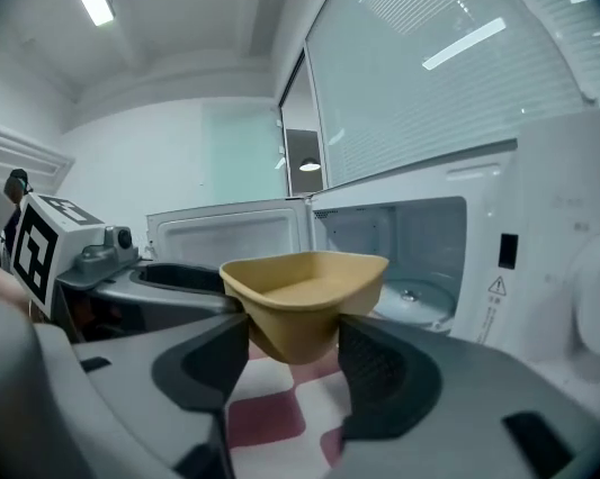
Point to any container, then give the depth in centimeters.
(304, 291), 15 centimeters
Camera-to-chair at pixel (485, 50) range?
Chair not visible
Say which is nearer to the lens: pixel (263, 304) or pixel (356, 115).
Pixel (263, 304)
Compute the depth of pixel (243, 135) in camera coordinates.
159 centimeters
